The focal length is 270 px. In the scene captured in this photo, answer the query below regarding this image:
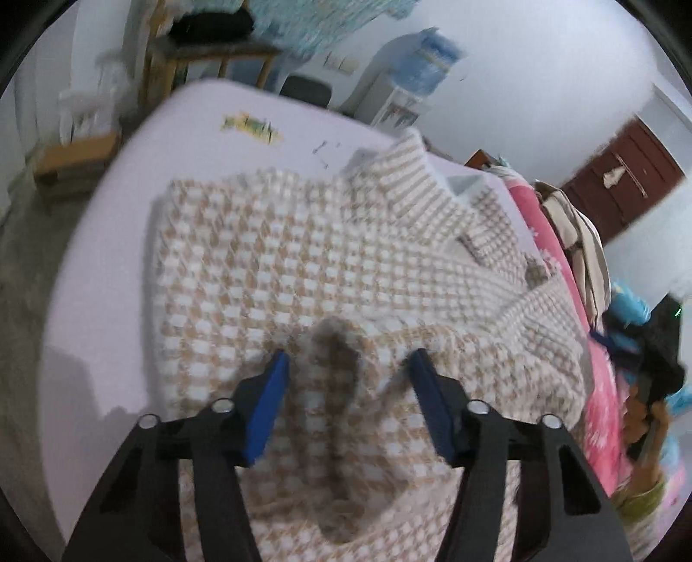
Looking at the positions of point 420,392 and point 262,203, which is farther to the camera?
point 262,203

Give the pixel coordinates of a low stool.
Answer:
(74, 160)

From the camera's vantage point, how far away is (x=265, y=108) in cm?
23.9

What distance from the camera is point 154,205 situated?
13.9 centimetres

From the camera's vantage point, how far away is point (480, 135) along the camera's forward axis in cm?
142.1

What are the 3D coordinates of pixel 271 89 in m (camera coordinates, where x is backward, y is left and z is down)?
(-1.014, 0.361, -1.013)

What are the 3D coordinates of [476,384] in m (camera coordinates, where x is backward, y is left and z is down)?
(-0.131, -0.075, 0.053)

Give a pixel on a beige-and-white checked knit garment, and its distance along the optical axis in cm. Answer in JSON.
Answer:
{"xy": [277, 268], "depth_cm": 14.2}

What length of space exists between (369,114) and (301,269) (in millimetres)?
1448

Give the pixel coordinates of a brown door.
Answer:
[627, 182]

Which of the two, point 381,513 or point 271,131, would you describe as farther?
point 271,131

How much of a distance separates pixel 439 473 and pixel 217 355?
5.01 inches

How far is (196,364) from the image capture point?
0.10 metres

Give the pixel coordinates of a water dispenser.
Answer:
(415, 74)

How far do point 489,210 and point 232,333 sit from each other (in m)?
0.31

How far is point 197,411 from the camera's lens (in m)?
0.09

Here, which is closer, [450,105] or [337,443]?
[337,443]

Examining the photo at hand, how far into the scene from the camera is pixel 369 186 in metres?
0.20

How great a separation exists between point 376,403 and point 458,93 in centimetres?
173.3

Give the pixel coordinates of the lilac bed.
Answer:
(108,225)

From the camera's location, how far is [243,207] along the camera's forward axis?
5.36 inches

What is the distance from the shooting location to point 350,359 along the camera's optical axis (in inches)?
4.58
